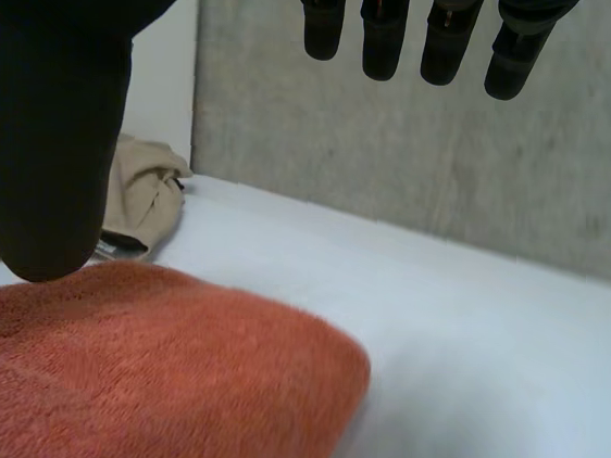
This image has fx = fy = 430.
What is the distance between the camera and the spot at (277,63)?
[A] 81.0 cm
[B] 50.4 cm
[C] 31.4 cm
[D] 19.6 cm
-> A
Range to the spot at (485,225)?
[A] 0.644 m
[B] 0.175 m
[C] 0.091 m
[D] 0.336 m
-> A
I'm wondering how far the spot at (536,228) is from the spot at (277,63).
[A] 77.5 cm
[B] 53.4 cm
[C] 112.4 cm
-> B
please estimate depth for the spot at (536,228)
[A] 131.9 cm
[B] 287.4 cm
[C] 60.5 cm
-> C
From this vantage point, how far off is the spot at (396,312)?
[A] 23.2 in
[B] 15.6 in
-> B
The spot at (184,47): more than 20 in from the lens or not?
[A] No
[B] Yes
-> B
